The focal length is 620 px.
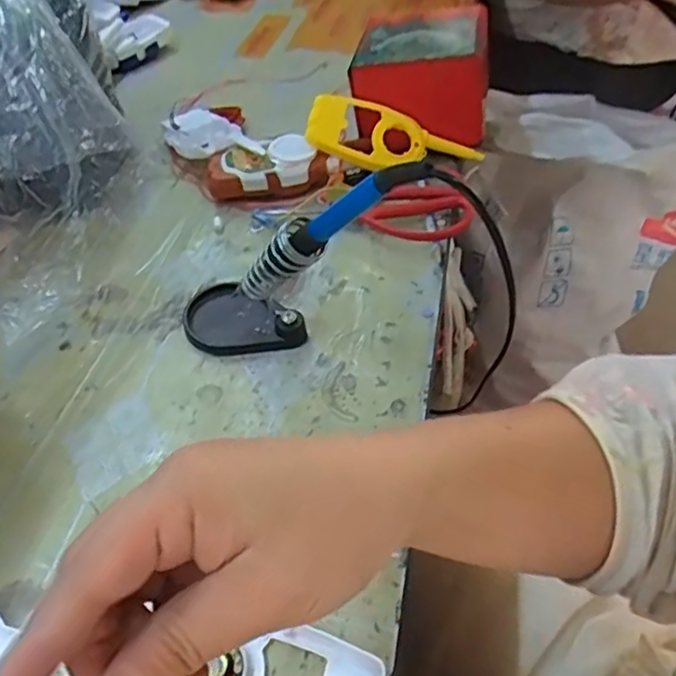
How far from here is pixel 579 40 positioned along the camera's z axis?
913 mm

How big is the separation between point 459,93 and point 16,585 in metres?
0.501

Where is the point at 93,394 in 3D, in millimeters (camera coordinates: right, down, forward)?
(-174, 40, 439)

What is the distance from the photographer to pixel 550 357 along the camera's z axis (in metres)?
0.968

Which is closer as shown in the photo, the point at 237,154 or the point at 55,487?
the point at 55,487

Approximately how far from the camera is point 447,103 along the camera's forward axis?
55.4 cm

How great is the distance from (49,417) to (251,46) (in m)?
0.584

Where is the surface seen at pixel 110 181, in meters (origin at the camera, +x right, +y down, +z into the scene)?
(-0.181, -0.125, 0.492)

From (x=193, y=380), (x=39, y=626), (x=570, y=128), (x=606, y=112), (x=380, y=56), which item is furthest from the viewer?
(x=606, y=112)

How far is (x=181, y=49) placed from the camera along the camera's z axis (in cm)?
80.4

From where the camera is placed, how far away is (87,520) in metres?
0.377

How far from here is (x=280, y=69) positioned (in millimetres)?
756

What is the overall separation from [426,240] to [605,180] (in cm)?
48.0

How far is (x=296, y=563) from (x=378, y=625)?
0.171 m

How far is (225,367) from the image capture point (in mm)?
449

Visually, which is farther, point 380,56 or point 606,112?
point 606,112

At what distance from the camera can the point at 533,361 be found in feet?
3.221

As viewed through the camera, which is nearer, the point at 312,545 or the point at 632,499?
the point at 312,545

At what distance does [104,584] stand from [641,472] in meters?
0.222

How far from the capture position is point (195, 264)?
52.9cm

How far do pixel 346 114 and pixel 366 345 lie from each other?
24.7 centimetres

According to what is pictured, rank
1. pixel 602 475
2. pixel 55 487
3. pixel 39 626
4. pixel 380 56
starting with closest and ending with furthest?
pixel 39 626
pixel 602 475
pixel 55 487
pixel 380 56

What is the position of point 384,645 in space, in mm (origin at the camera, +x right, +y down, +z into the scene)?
(24, 159, 321)
